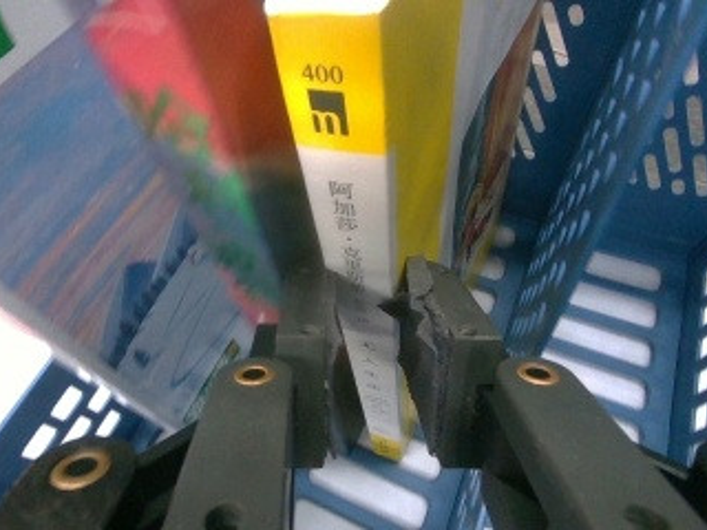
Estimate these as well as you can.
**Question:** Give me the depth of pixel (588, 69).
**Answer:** 21.3 cm

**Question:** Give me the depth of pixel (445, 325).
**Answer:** 8.0 cm

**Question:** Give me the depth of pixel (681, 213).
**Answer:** 25.8 cm

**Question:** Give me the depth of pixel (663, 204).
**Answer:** 25.8 cm

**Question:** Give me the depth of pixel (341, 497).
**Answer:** 22.9 cm

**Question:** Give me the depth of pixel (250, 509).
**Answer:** 4.7 cm

